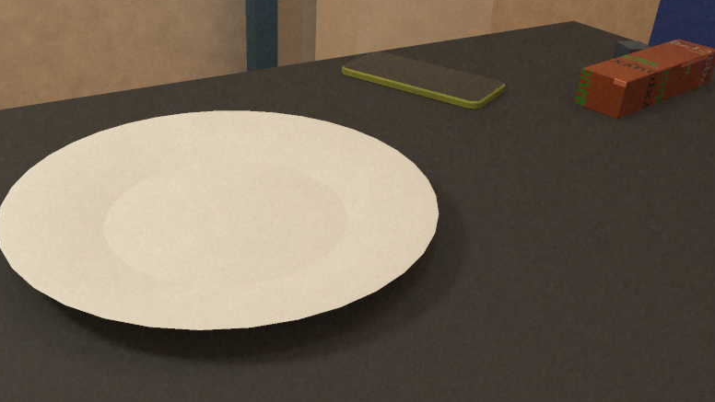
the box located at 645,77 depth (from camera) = 628 mm.
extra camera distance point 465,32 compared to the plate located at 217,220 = 1443 mm.
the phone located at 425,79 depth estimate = 667 mm.
